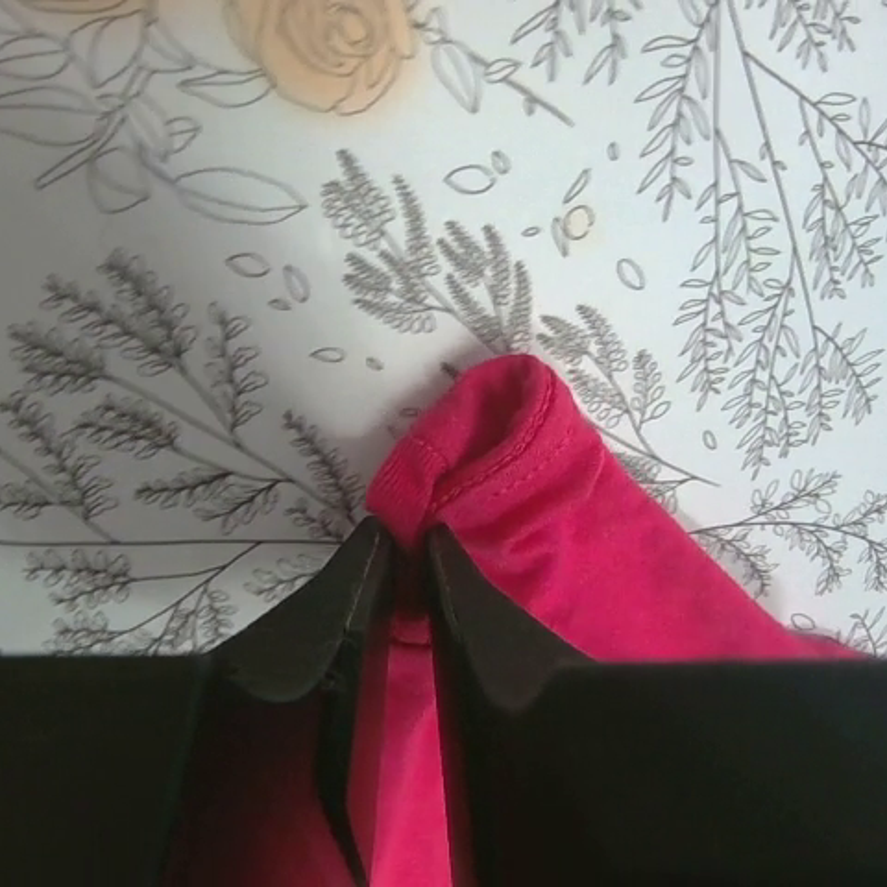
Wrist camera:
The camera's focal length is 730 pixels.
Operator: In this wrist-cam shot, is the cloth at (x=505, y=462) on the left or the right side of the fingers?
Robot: Right
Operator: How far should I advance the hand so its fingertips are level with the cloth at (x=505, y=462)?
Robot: About 1.2 cm
